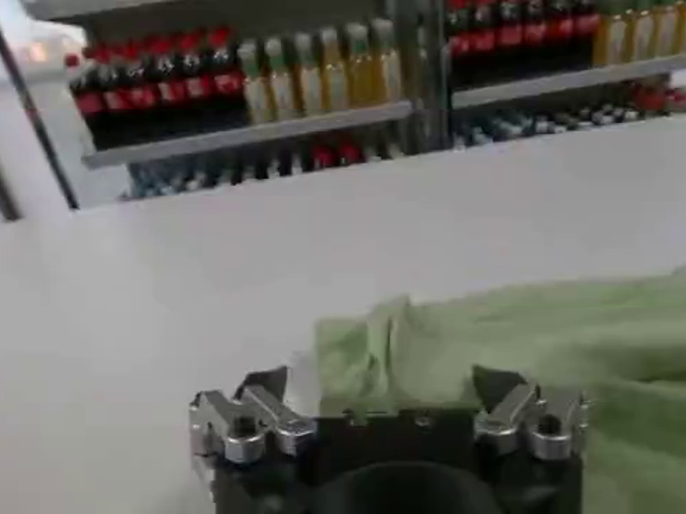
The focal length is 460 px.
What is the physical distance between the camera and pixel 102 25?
1.385 m

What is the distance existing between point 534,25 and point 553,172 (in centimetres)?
94.2

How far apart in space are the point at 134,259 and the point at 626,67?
4.513 feet

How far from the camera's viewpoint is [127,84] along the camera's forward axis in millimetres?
1182

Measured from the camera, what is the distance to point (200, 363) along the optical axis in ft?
0.974

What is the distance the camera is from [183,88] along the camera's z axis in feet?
3.928

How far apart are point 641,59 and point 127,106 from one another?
1403 mm

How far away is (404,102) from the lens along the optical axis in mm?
1238

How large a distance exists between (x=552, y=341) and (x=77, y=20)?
1.562m

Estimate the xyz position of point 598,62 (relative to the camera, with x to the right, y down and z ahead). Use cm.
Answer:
(71.7, -54.6, 127.1)

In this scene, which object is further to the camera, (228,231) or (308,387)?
(228,231)

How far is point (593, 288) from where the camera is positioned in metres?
0.296

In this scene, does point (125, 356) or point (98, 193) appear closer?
point (125, 356)

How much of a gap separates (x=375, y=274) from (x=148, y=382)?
0.573 ft

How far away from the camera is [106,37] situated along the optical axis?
4.591 feet

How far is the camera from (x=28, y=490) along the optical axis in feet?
0.752

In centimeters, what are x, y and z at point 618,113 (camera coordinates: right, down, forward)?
(83.4, -43.4, 137.1)

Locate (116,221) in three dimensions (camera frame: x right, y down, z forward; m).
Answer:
(-0.266, -0.042, 0.547)

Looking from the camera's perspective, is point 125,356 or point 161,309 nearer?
point 125,356

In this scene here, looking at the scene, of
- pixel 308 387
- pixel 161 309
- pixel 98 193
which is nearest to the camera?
pixel 308 387

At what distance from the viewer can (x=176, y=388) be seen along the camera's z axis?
0.916 ft

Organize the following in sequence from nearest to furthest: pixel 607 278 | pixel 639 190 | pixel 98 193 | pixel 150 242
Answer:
pixel 607 278
pixel 639 190
pixel 150 242
pixel 98 193

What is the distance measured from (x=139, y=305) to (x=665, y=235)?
416mm
